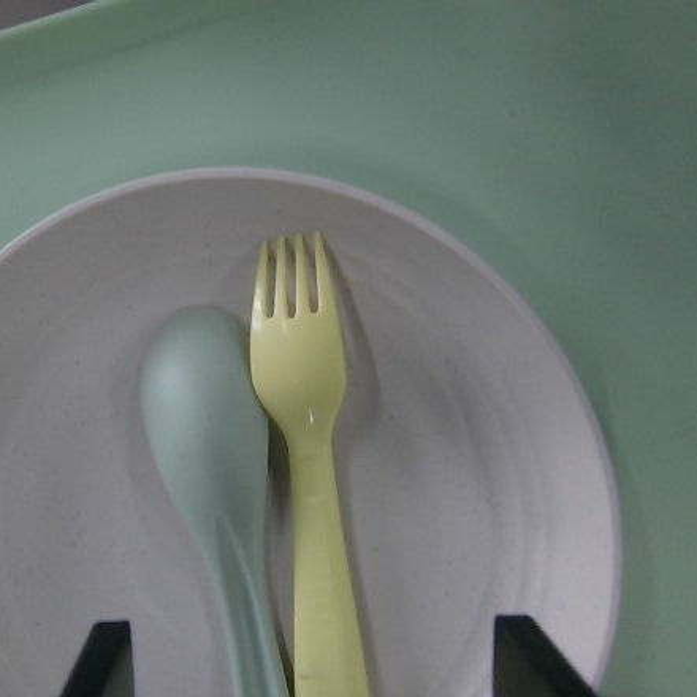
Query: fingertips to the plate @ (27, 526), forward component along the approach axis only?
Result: roughly 5.9 cm
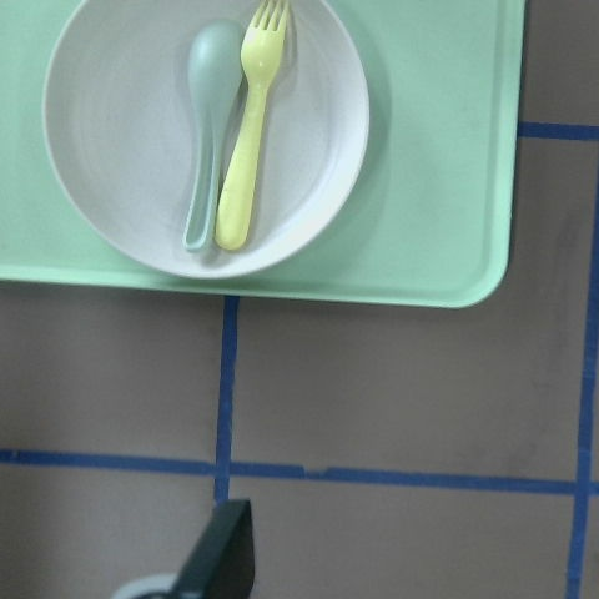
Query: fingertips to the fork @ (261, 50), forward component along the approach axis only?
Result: roughly 22.1 cm
